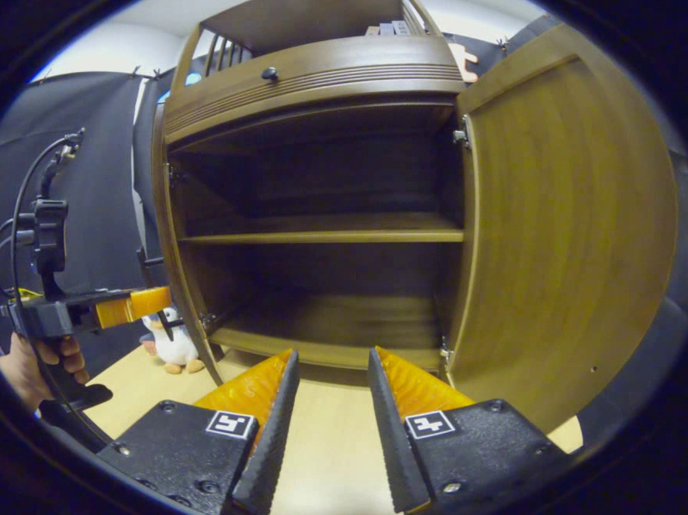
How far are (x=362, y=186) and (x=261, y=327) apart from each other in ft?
1.544

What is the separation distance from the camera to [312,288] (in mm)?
758

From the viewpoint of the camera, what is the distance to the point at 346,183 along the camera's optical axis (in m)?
0.576

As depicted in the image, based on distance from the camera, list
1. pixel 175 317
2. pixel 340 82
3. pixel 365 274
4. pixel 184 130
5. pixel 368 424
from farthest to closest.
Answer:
pixel 365 274 → pixel 175 317 → pixel 368 424 → pixel 184 130 → pixel 340 82

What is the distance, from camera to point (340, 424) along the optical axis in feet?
1.290

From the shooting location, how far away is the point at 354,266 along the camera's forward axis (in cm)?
70.2

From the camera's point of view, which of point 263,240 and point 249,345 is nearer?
point 263,240

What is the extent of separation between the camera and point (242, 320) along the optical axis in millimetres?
612

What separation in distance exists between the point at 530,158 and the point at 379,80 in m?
0.225

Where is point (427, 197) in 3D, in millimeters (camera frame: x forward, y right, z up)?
(557, 203, 162)

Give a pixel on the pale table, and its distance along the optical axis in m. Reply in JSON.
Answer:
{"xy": [323, 443], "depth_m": 0.344}

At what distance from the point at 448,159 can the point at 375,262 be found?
38.6 centimetres

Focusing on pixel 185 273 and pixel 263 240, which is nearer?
pixel 263 240

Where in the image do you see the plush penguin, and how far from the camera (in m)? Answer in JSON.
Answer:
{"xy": [174, 347], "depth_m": 0.490}

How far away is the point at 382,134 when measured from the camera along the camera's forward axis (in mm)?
509

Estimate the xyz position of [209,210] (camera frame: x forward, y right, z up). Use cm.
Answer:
(48.7, -29.9, 12.0)

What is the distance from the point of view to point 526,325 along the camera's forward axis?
17.3 centimetres

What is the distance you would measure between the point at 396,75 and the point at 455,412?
0.380 metres

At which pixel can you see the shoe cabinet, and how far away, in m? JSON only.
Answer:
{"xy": [308, 71], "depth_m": 0.259}

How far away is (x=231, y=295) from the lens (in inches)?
24.48
